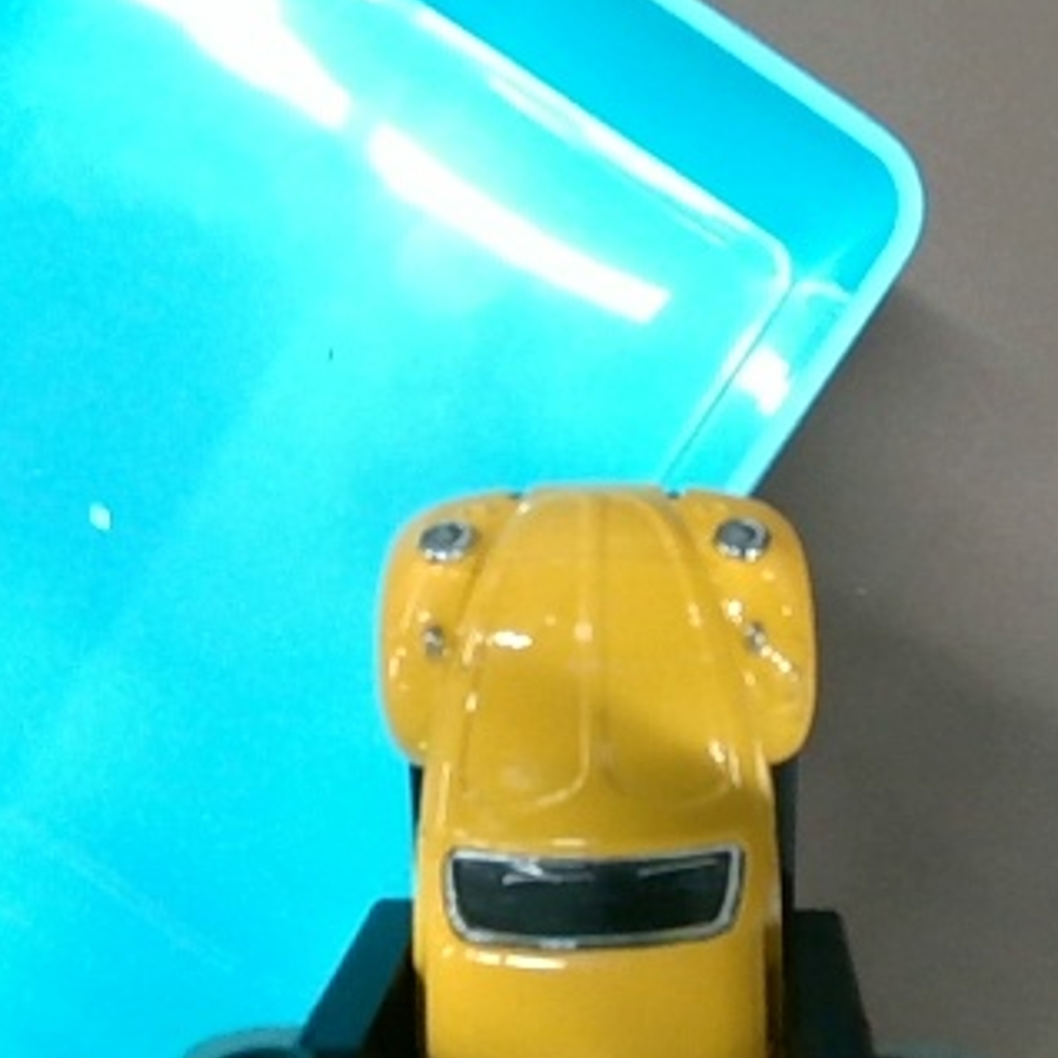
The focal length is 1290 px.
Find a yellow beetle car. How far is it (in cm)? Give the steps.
Pixel: (597, 653)
Edge pixels: (414, 904), (780, 904)
Apparent size = 780 - 414 = 366 px
Physical size ~ 3.8 cm
Distance = focal length * physical size / apparent size = 1290 * 3.8 / 366 = 13.4 cm
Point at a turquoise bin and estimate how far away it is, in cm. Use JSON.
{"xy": [154, 174], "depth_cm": 30.3}
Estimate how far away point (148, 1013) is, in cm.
32.4
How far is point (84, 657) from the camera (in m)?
0.315
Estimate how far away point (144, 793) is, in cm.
31.9
